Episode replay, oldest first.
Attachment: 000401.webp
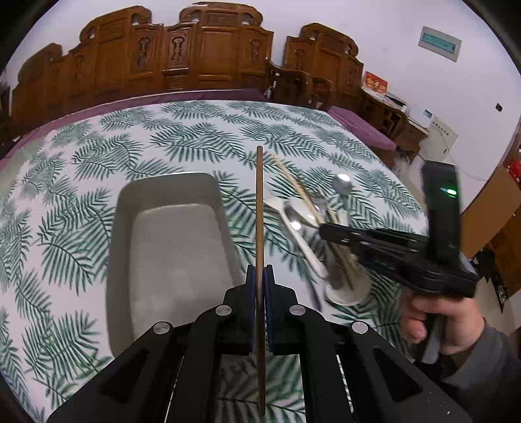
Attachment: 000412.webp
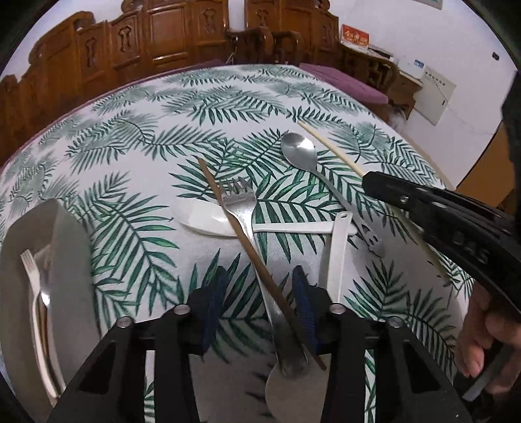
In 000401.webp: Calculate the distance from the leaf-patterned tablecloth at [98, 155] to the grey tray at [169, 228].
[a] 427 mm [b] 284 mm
[b]
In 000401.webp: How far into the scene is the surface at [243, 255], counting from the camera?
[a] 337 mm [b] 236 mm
[b]
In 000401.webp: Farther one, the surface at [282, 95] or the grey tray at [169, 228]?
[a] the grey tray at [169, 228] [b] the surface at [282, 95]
[b]
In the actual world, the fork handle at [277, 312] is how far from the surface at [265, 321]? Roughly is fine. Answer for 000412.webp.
10 mm.
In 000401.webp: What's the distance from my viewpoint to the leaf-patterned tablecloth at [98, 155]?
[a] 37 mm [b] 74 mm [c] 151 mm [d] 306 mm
[d]
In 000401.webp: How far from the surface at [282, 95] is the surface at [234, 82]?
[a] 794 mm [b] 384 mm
[b]
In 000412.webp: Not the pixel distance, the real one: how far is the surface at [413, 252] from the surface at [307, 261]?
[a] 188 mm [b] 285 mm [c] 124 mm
[c]
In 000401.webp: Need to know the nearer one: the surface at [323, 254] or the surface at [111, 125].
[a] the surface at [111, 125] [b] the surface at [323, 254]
[b]
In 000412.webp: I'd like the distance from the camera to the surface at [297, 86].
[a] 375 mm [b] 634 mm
[a]
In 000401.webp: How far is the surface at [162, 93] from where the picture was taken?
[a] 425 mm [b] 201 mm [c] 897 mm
[c]
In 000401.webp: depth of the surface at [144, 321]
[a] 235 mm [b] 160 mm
[b]
